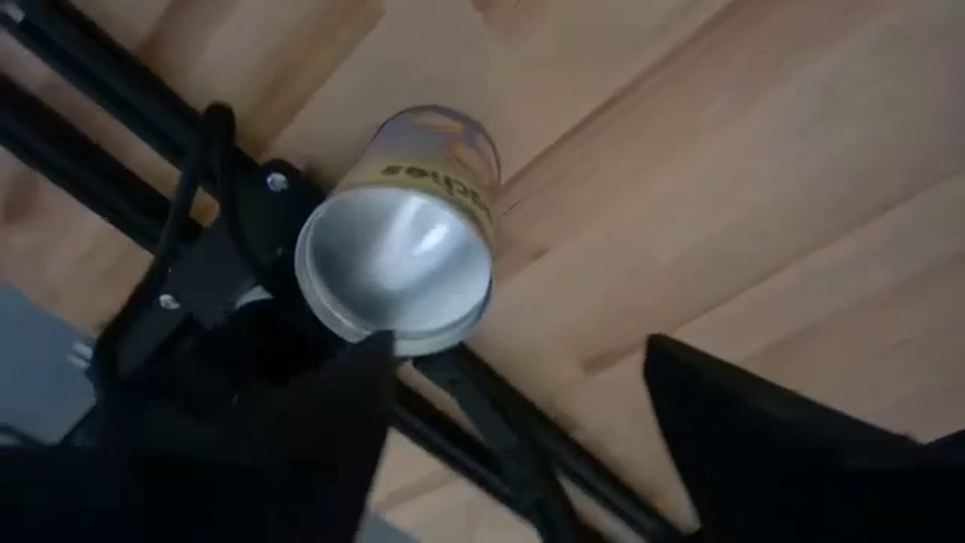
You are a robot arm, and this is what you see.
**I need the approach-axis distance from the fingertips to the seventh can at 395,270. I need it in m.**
0.059 m

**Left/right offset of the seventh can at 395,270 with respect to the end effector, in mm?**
41 mm left

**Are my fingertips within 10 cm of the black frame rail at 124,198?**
No

